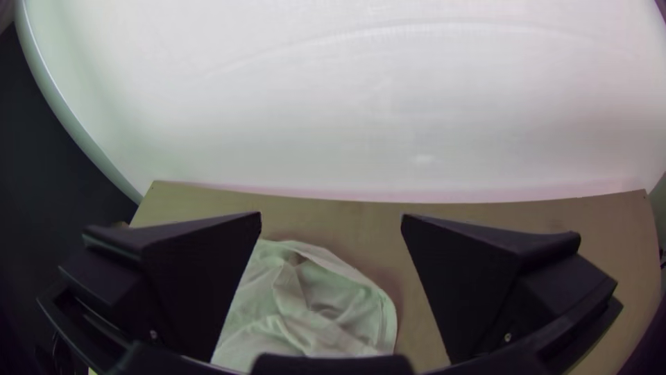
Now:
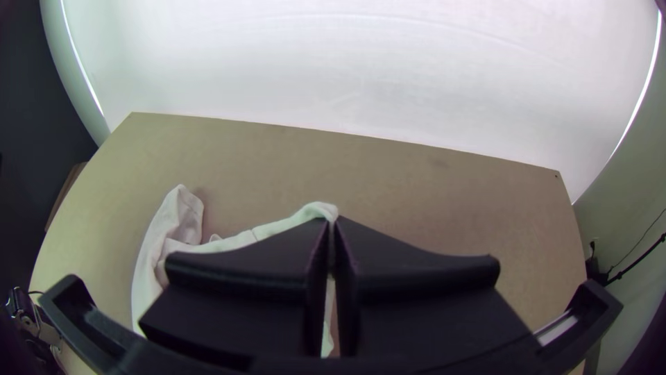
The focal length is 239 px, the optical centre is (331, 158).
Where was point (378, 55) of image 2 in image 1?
[492, 101]
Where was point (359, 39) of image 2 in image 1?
[466, 79]
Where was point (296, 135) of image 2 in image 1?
[379, 216]
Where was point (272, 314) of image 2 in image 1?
on the gripper
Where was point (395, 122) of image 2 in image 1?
[503, 178]
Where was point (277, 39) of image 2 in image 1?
[330, 89]
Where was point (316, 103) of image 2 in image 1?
[401, 169]
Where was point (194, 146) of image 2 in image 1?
hidden
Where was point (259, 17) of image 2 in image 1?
[292, 57]
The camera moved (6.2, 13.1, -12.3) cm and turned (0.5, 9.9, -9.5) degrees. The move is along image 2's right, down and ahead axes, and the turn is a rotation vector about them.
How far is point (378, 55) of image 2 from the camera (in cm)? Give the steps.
Same point in image 1: (492, 101)
Lens distortion: too large to triangulate
Estimated depth: about 35.0 cm
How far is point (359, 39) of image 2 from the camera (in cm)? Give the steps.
Same point in image 1: (466, 79)
Lens distortion: too large to triangulate
Estimated depth: about 33.8 cm
